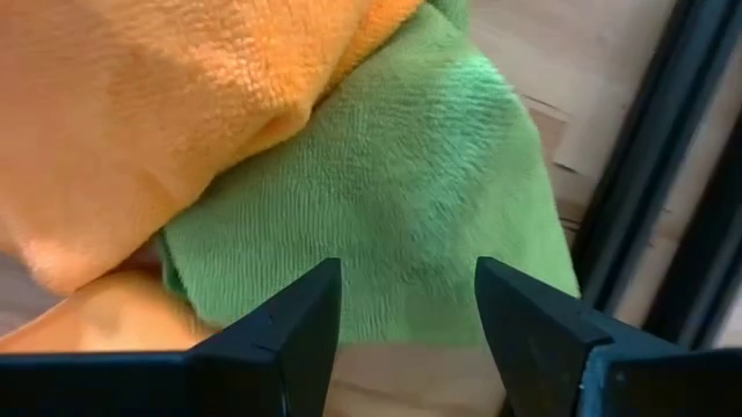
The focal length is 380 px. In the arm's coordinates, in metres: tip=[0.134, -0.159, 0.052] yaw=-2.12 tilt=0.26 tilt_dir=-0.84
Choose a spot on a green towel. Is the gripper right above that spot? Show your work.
Green towel: pixel (383, 198)
Spot straight below the gripper: (411, 269)
Error right in the picture ≈ -0.009 m
Error up in the picture ≈ 0.022 m
Picture right, in the arm's axes = (cos(yaw), sin(yaw)) = (cos(-2.12), sin(-2.12)) = (-0.522, -0.853)
Picture up, in the arm's axes = (-sin(yaw), cos(yaw)) = (0.853, -0.522)
Move = error right × picture right + error up × picture up = -0.009 × (-0.522, -0.853) + 0.022 × (0.853, -0.522) = (0.023, -0.004) m
Goal = tip + move = (0.134, -0.159) + (0.023, -0.004) = (0.157, -0.163) m
Distance to move = √(0.023² + (-0.004)²) = 0.023 m
Lined up (within 0.02 m)? 0.023 ≥ 0.02, so no
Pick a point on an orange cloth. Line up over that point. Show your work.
Orange cloth: pixel (151, 104)
Spot straight below the gripper: (411, 269)
Error right in the picture ≈ -0.067 m
Error up in the picture ≈ 0.046 m
Picture right, in the arm's axes = (cos(yaw), sin(yaw)) = (cos(-2.12), sin(-2.12)) = (-0.522, -0.853)
Picture up, in the arm's axes = (-sin(yaw), cos(yaw)) = (0.853, -0.522)
Move = error right × picture right + error up × picture up = -0.067 × (-0.522, -0.853) + 0.046 × (0.853, -0.522) = (0.074, 0.033) m
Goal = tip + move = (0.134, -0.159) + (0.074, 0.033) = (0.208, -0.126) m
Distance to move = √(0.074² + 0.033²) = 0.081 m
Lined up before moving (within 0.02 m)? 0.081 ≥ 0.02, so no
